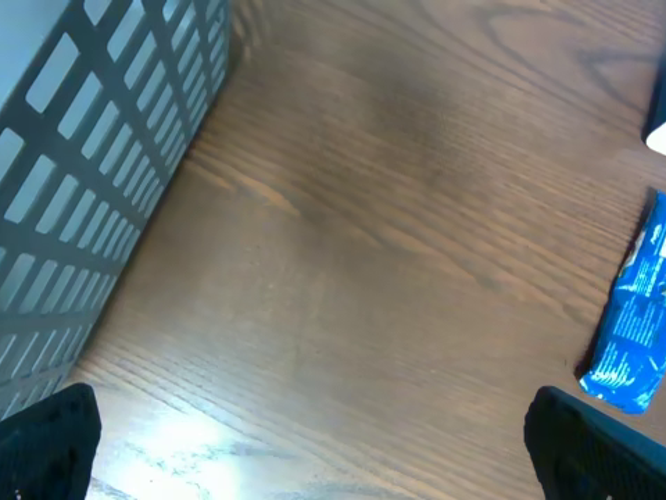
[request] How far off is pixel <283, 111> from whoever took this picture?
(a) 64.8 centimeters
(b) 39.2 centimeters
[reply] b
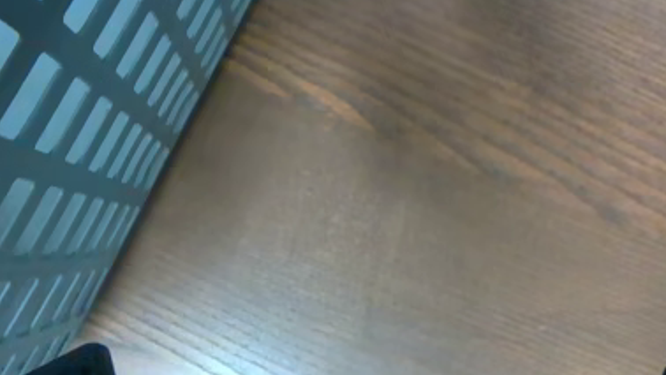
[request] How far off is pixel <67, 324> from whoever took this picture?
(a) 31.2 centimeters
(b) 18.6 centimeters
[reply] a
